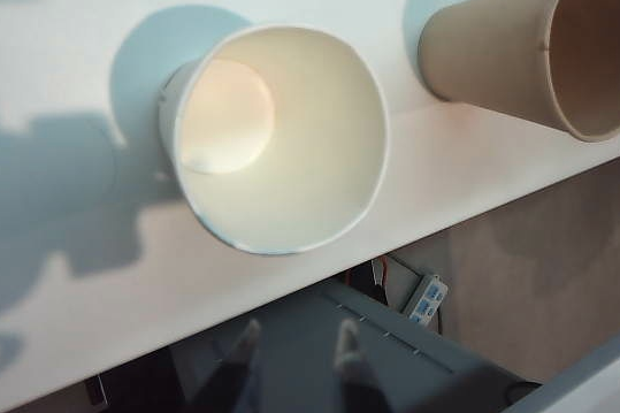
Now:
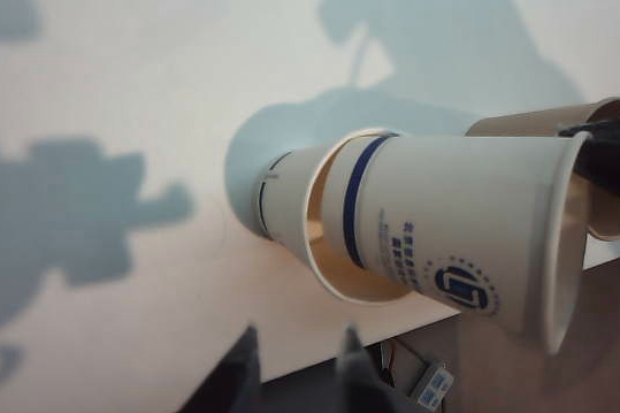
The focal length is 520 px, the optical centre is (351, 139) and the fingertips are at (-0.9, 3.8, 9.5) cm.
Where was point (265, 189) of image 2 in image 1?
[159, 115]
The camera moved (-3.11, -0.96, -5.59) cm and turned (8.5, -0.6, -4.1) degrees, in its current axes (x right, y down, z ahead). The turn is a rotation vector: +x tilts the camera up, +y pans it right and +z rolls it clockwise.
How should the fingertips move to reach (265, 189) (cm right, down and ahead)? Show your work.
Same point in image 1: (159, 115)
Lens distortion: small
Corrected for the turn = (159, 115) rotated by (-8.5, 0.6, 4.1) degrees = (164, 179)
Parallax in x = 164 − 265 = -101 px
Pixels from centre = 164 − 351 = -187 px
Depth = (focal length × move right − pixels from centre × move ahead) ÷ parallax = (520 × (-3.11) − (-187) × (-5.59)) ÷ (-101) = (-1617.2 − 1045.33) ÷ (-101) = -2662.53 ÷ (-101) = 26.4 cm
Right of the camera = (x − centre x) × depth ÷ focal length = (265 − 351) × 26.4 ÷ 520 = -4.4 cm
Down from the camera = (y − centre y) × depth ÷ focal length = (189 − 139) × 26.4 ÷ 520 = 2.5 cm
From the fingertips = (right, down, depth) − fingertips = (-4.4, 2.5, 26.4) − (-0.9, 3.8, 9.5) = (-3.5, -1.3, 16.9) cm
Would closing now pinch that exact spot? no
